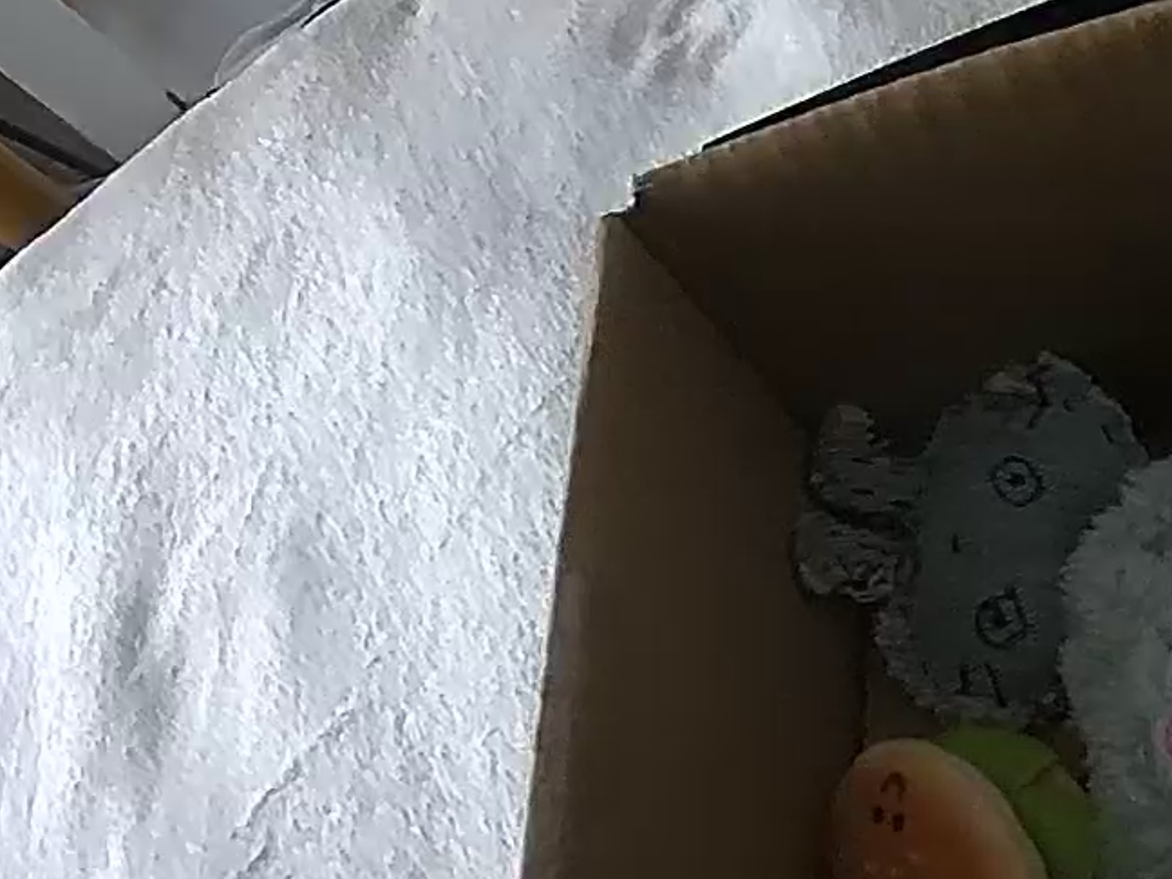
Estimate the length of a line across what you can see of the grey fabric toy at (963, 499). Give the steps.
Physical size ~ 5.4 cm
Opposite edges: (898, 685), (1010, 366)
Apparent size = sqrt((1010 - 898)**2 + (685 - 366)**2) = 338 px
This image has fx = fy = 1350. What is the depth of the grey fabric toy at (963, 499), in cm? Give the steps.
Depth = focal length * physical size / apparent size = 1350 * 5.4 / 338 = 21.6 cm
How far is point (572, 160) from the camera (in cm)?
37.7
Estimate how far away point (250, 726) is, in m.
0.345
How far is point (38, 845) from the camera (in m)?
0.386
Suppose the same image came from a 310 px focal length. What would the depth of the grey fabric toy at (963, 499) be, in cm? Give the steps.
Depth = focal length * physical size / apparent size = 310 * 5.4 / 338 = 5.0 cm
